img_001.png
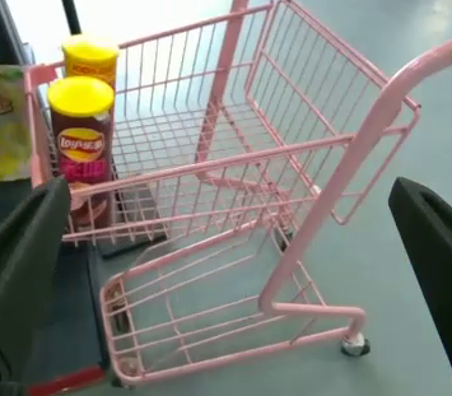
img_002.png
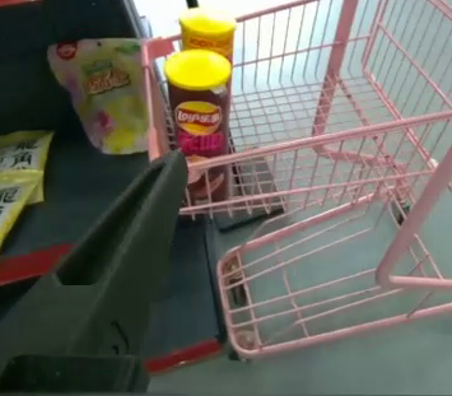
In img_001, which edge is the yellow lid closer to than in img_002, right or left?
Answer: Left
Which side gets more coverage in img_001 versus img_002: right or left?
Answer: Right
